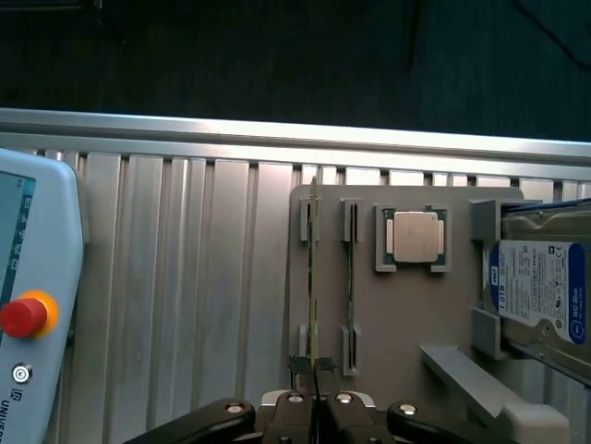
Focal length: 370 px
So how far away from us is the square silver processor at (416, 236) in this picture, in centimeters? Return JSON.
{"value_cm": 31}
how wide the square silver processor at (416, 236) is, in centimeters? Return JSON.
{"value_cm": 4}
